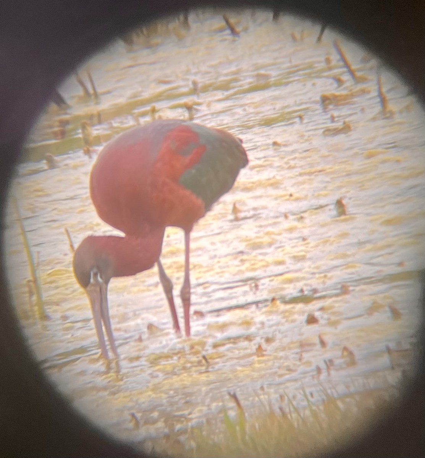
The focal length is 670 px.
At full length, the broken plant stalk at (30, 265) measures close to 6.3 inches.
Measured from the camera, the broken plant stalk at (30, 265) is 33.7 inches away.
